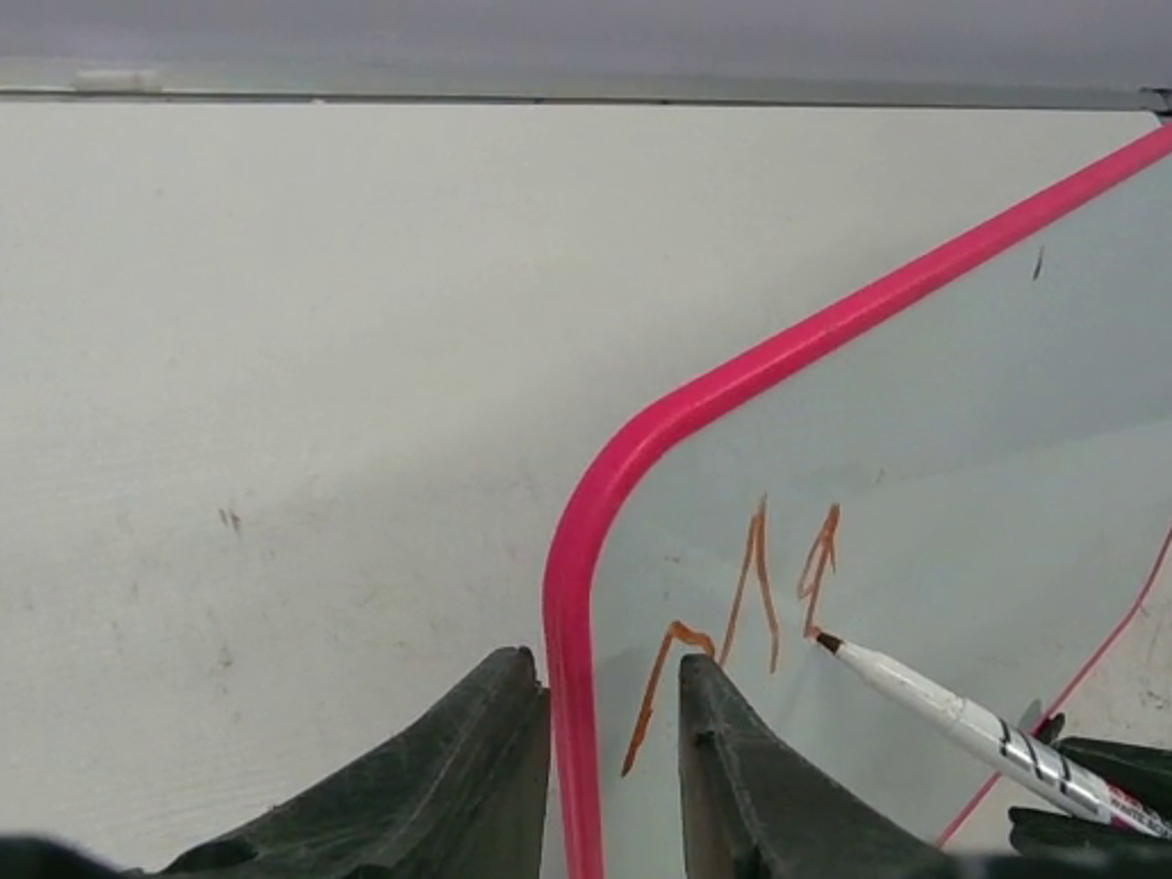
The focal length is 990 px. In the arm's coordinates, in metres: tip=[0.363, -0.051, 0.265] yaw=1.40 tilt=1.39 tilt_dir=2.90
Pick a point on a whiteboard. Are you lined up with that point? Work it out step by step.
Whiteboard: pixel (909, 483)
Spot straight below the gripper: (603, 672)
Offset right in the picture ≈ 0.069 m
Offset up in the picture ≈ 0.057 m
Picture right, in the arm's axes = (cos(yaw), sin(yaw)) = (cos(1.40), sin(1.40)) = (0.170, 0.985)
Picture up, in the arm's axes = (-sin(yaw), cos(yaw)) = (-0.985, 0.170)
Move = offset right * picture right + offset up * picture up = 0.069 * (0.170, 0.985) + 0.057 * (-0.985, 0.170) = (-0.044, 0.078) m
Goal = tip + move = (0.363, -0.051) + (-0.044, 0.078) = (0.319, 0.027) m
Length of the move = sqrt((-0.044)^2 + 0.078^2) = 0.090 m
Lined up (within 0.02 m)? 0.090 >= 0.02, so no
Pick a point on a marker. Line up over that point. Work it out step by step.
Marker: pixel (968, 723)
Spot straight below the gripper: (603, 672)
Offset right in the picture ≈ 0.090 m
Offset up in the picture ≈ 0.013 m (as if seen from straight overhead; perspective puts the point's pixel below the landing spot)
Picture right, in the arm's axes = (cos(yaw), sin(yaw)) = (cos(1.40), sin(1.40)) = (0.170, 0.985)
Picture up, in the arm's axes = (-sin(yaw), cos(yaw)) = (-0.985, 0.170)
Move = offset right * picture right + offset up * picture up = 0.090 * (0.170, 0.985) + 0.013 * (-0.985, 0.170) = (0.002, 0.091) m
Goal = tip + move = (0.363, -0.051) + (0.002, 0.091) = (0.365, 0.040) m
Length of the move = sqrt(0.002^2 + 0.091^2) = 0.091 m
Lined up already (within 0.02 m)? 0.091 >= 0.02, so no
